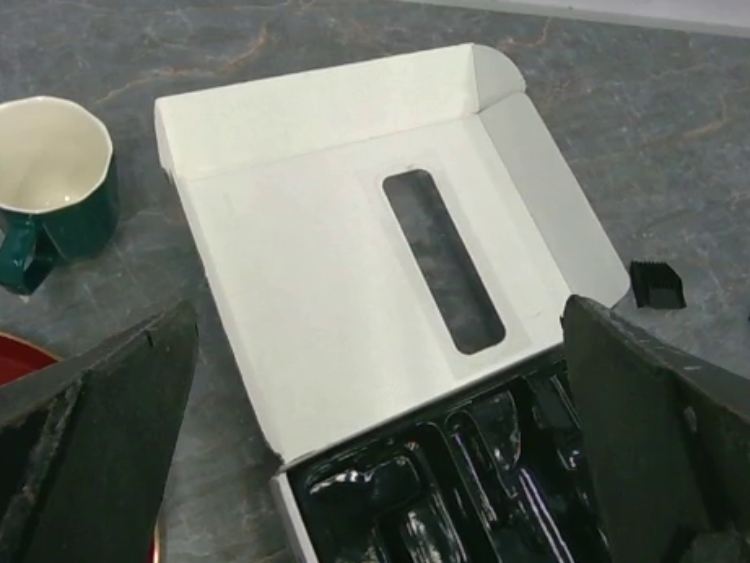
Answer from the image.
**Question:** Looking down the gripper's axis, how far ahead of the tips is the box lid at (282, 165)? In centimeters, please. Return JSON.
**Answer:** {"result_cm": 26.6}

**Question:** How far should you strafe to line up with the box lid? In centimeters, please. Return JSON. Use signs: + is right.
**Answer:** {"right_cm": -7.7}

